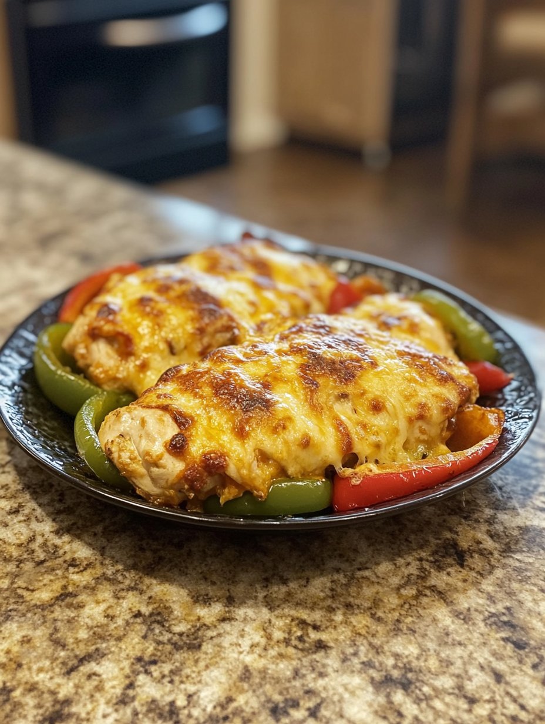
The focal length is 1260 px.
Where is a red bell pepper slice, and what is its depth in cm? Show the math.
Pixel: (429, 470)
Edge pixels: (334, 509), (502, 425)
Span in the image = √((502 − 334)² + (509 − 425)²) = 188 px
Real span ≈ 8.3 cm
Depth = focal length × real span / span in the image = 1260 × 8.3 / 188 = 55.6 cm
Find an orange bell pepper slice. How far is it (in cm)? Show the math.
Pixel: (90, 290)
Edge pixels: (59, 314), (133, 261)
Span in the image = √((133 − 59)² + (314 − 261)²) = 91 px
Real span ≈ 5.2 cm
Depth = focal length × real span / span in the image = 1260 × 5.2 / 91 = 72.0 cm
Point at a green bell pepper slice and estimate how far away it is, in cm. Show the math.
Pixel: (279, 499)
Edge pixels: (205, 509), (332, 492)
Span in the image = √((332 − 205)² + (509 − 492)²) = 128 px
Real span ≈ 5.5 cm
Depth = focal length × real span / span in the image = 1260 × 5.5 / 128 = 54.1 cm
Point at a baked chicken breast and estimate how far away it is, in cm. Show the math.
Pixel: (286, 412)
Edge pixels: (104, 450), (472, 375)
Span in the image = √((472 − 104)² + (450 − 375)²) = 376 px
Real span ≈ 16.6 cm
Depth = focal length × real span / span in the image = 1260 × 16.6 / 376 = 55.6 cm
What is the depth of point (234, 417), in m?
0.542
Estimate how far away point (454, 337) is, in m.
0.682
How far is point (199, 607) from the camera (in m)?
0.539
